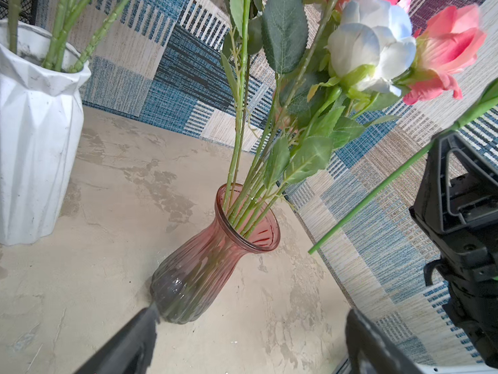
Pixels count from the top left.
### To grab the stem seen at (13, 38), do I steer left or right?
left

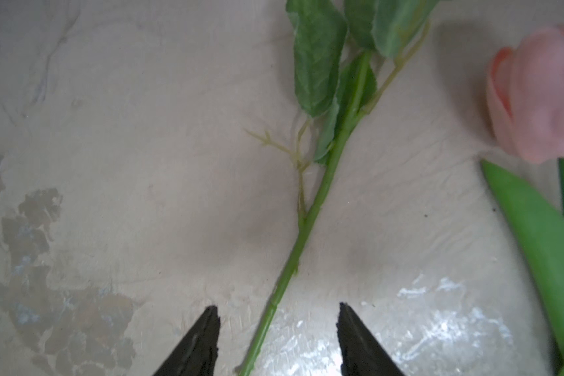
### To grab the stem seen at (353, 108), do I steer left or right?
right

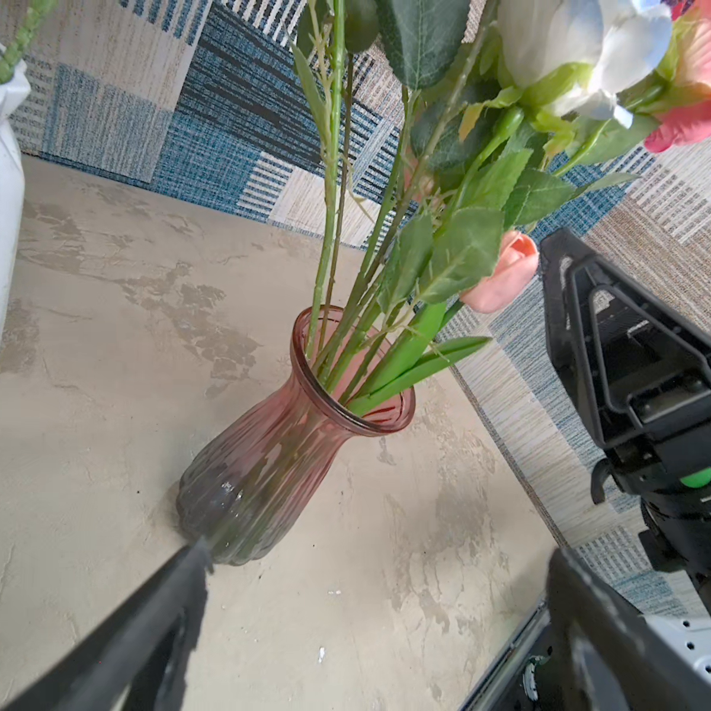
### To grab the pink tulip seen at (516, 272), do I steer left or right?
right

